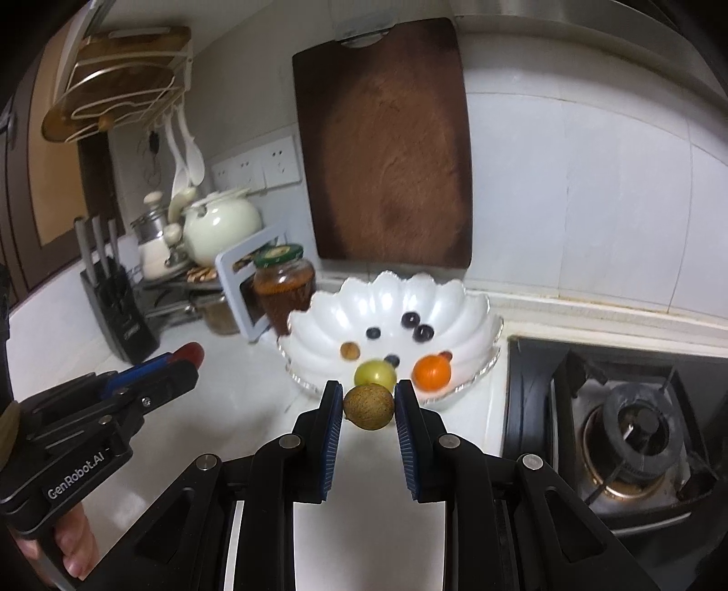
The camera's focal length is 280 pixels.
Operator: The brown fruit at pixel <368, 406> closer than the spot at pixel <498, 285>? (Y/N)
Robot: Y
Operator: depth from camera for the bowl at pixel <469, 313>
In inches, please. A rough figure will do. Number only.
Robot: 15
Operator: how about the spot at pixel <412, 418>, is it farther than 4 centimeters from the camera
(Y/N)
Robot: Y
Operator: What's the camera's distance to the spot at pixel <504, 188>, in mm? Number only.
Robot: 340
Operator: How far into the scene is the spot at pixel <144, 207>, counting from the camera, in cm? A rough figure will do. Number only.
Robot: 52
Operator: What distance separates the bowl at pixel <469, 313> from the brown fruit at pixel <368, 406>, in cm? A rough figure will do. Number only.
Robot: 31
